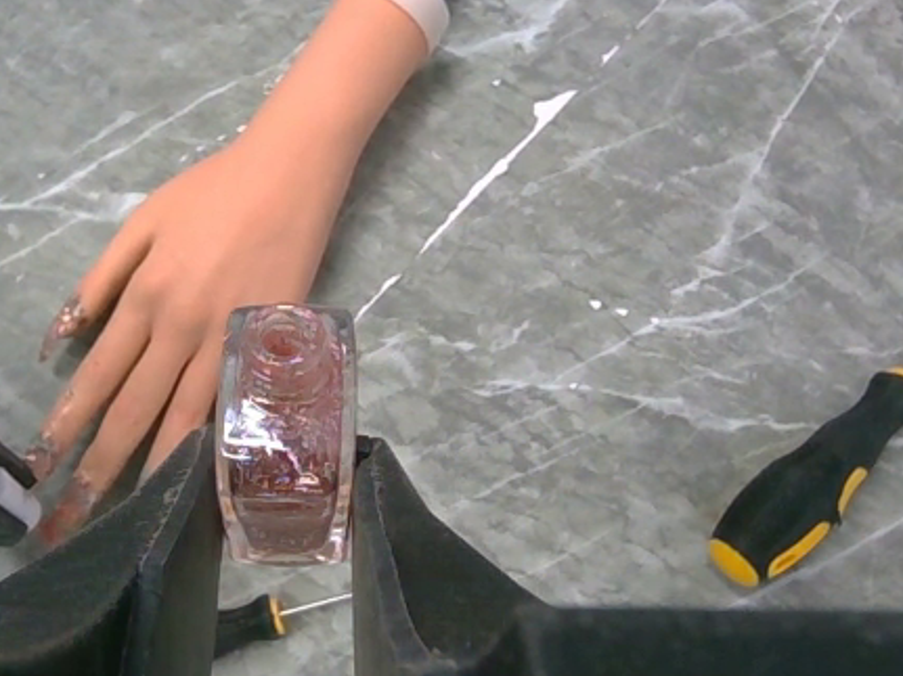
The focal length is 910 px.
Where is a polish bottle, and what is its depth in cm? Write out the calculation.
Position in the image: (285, 404)
Edge pixels: (285, 306), (285, 564)
Apparent size = 564 − 306 = 258 px
Actual size ≈ 4.0 cm
Distance = focal length × actual size / apparent size = 910 × 4.0 / 258 = 14.1 cm
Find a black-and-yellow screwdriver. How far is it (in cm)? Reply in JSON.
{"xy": [793, 501], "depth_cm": 31.4}
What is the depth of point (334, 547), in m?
0.14
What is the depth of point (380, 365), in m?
0.38
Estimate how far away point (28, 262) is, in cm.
40.7
